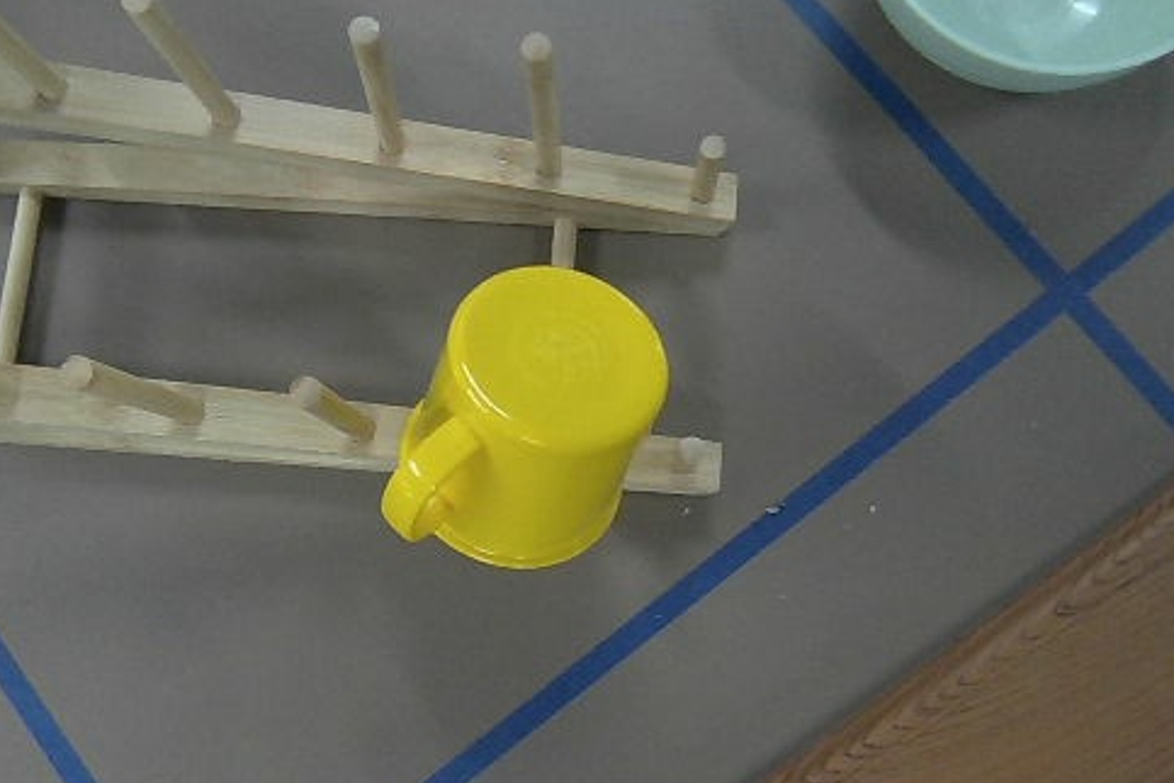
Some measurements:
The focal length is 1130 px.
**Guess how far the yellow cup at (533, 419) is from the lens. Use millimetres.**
It's about 312mm away.

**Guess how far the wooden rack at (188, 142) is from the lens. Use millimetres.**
It's about 389mm away.

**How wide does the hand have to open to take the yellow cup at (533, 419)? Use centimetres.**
About 6cm.

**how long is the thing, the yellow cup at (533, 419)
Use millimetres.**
95mm, roughly.

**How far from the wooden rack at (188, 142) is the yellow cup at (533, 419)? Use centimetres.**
~17cm

